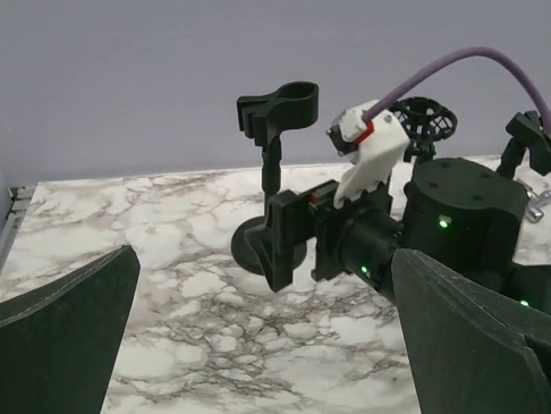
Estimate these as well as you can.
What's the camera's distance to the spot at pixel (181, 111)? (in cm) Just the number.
71.9
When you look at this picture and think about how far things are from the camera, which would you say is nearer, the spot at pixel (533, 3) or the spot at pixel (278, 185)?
spot at pixel (278, 185)
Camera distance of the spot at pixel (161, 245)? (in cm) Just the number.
64.5
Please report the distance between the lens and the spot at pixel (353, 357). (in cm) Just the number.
51.7
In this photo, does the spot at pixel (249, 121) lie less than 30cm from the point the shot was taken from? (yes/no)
no
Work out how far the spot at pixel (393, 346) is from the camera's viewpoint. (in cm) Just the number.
53.1
